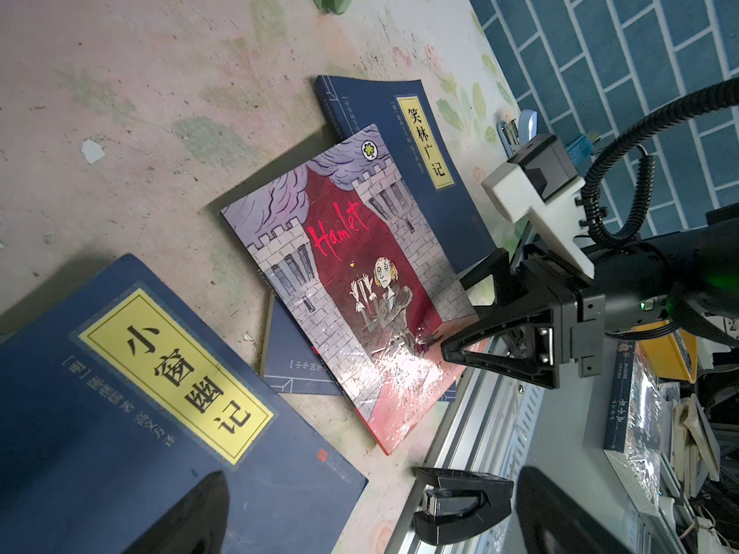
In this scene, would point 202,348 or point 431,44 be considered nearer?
point 202,348

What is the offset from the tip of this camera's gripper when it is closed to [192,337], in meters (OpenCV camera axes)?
(-0.091, -0.029, 0.070)

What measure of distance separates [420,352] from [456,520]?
12.9 centimetres

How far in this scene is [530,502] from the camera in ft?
0.257

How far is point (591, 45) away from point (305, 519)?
680mm

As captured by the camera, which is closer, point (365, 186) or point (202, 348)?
point (202, 348)

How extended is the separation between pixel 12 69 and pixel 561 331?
31.6 cm

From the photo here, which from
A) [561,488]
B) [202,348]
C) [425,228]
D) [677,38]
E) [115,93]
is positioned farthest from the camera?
[677,38]

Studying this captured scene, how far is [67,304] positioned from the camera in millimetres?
138

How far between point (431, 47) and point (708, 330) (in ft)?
1.272

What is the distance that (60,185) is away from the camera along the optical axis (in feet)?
0.535

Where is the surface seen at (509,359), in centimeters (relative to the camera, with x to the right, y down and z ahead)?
(9.3, 5.2, 20.2)

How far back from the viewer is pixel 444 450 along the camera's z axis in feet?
0.919

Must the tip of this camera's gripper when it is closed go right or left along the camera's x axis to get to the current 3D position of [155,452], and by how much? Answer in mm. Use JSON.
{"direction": "left", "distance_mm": 101}

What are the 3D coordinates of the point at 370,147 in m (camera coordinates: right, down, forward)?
(0.000, -0.092, 0.247)

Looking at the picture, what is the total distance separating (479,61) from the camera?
1.562ft

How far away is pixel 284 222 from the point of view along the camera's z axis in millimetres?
212

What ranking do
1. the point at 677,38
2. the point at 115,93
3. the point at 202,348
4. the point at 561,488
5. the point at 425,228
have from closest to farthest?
the point at 202,348 → the point at 115,93 → the point at 425,228 → the point at 561,488 → the point at 677,38

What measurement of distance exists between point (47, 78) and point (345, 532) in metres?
0.308

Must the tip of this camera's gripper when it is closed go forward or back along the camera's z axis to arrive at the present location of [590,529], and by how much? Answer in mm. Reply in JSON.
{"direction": "back", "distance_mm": 26}

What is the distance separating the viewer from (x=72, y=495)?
0.409 feet

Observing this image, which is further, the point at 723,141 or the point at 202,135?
the point at 723,141

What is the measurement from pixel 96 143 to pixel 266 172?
0.303 ft

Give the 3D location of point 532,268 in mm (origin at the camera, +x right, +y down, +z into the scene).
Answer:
(115, -4, 219)

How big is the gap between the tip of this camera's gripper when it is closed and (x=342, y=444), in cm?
14.7

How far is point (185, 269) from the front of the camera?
0.187 meters

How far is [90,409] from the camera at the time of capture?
0.134 metres
